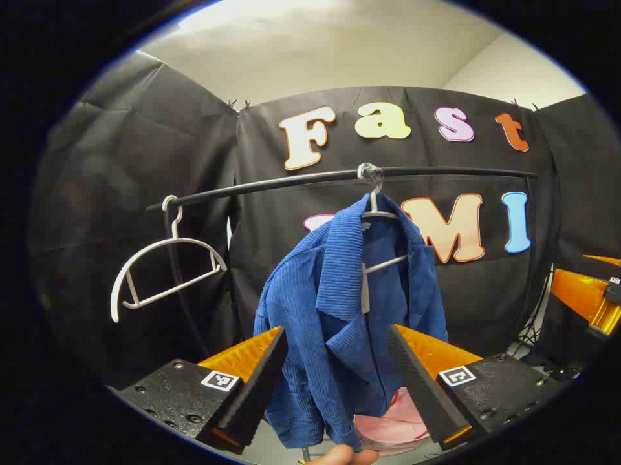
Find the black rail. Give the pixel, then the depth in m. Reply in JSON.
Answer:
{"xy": [334, 177], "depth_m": 0.317}

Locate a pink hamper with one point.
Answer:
(396, 426)

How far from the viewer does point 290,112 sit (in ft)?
2.86

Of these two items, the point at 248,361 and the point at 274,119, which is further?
the point at 274,119

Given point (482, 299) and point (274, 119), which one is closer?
point (482, 299)

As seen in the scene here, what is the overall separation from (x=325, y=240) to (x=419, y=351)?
0.17 m

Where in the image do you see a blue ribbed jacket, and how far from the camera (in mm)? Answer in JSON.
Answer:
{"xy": [347, 316], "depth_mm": 204}

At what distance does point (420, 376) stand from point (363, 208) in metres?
0.21

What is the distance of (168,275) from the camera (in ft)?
1.66

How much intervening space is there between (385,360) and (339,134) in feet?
2.98

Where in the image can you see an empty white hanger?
(162, 268)

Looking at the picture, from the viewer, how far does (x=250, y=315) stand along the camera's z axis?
0.85m

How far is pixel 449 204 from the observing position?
64.7cm

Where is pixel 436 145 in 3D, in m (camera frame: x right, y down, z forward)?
(0.505, -0.414, 0.662)

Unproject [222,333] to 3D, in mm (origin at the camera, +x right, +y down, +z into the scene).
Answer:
(-410, 508, 771)

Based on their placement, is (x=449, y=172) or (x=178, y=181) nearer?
(x=449, y=172)

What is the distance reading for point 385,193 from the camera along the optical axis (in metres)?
0.71

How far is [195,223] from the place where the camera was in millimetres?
693

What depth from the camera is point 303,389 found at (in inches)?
7.50

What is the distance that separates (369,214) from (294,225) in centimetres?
58.3

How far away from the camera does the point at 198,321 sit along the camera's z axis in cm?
66.7
